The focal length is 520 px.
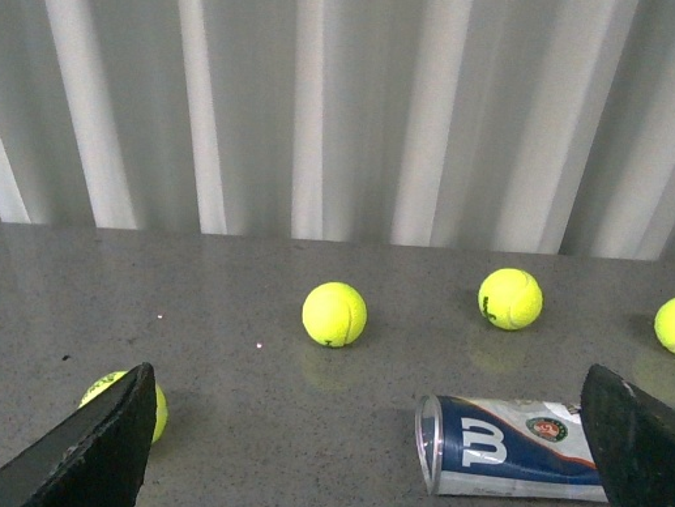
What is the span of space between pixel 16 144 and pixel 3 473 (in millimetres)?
771

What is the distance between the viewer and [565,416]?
0.417 metres

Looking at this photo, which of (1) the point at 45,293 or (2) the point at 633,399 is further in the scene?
(1) the point at 45,293

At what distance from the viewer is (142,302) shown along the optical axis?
23.50 inches

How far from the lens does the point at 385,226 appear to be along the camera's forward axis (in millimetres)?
755

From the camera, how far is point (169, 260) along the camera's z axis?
2.251 feet

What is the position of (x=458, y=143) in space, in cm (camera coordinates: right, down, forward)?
(15.6, -14.2, 68.5)

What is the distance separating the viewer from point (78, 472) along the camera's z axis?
7.0cm

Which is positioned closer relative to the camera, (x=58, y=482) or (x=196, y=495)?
(x=58, y=482)

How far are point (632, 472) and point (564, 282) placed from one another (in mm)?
677

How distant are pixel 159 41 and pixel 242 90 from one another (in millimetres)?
114

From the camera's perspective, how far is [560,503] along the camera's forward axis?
0.398 m

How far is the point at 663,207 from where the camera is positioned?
726 mm

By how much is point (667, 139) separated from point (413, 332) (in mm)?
420

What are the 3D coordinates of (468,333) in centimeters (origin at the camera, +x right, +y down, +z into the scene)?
(14.7, 9.1, 58.9)

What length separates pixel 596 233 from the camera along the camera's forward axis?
2.508 feet

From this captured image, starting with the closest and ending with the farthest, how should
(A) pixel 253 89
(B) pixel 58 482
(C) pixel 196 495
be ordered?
(B) pixel 58 482
(C) pixel 196 495
(A) pixel 253 89

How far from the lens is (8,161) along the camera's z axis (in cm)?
70.1

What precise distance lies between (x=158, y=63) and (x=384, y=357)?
455 millimetres

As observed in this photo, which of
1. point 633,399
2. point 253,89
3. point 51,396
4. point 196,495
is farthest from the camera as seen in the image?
point 253,89

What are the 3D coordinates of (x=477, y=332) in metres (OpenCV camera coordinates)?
(0.158, 0.090, 0.593)

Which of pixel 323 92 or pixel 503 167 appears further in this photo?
pixel 503 167

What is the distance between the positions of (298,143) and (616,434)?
0.630 m
